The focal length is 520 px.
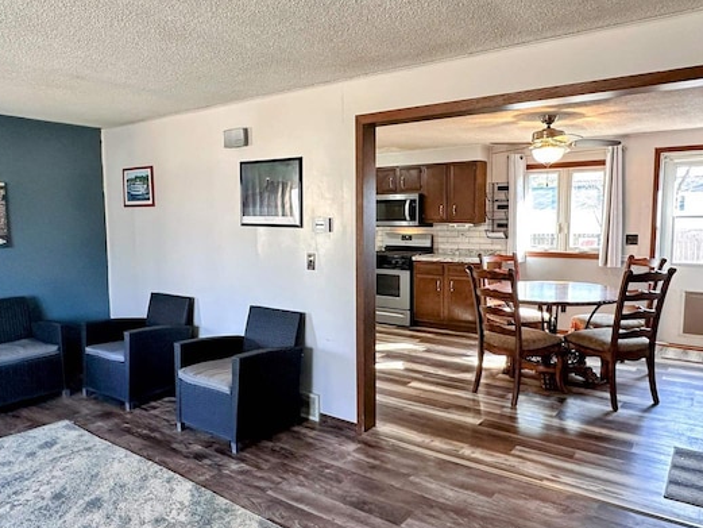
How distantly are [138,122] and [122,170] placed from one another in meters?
0.52

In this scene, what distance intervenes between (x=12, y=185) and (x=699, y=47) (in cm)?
489

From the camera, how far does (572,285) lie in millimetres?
4747

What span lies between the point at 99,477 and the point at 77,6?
242cm

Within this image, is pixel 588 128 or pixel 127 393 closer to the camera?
pixel 127 393

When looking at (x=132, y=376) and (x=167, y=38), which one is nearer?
(x=167, y=38)

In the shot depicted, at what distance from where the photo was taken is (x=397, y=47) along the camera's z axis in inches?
106

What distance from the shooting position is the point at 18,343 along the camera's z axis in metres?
4.28

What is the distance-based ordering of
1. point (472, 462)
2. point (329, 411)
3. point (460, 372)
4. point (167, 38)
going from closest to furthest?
point (167, 38), point (472, 462), point (329, 411), point (460, 372)

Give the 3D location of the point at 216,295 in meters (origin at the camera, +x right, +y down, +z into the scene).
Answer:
(-1.10, 0.25, 4.30)

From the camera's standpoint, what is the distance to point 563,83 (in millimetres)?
2543

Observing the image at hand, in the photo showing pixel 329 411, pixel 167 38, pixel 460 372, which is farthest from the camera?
pixel 460 372

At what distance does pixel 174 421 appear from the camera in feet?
12.3

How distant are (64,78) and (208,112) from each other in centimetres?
111

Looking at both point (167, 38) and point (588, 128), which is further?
point (588, 128)

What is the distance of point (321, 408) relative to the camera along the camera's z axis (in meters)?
3.68

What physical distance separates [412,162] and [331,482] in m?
4.86

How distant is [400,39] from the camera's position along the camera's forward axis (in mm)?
2564

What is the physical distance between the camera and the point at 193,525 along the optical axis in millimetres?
2500

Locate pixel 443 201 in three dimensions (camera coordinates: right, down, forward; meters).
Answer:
(1.18, -0.79, 6.64)

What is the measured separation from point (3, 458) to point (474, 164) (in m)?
5.36

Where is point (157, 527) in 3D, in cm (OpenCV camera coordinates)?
(-92, 125, 251)

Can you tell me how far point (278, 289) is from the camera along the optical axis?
3.87 meters
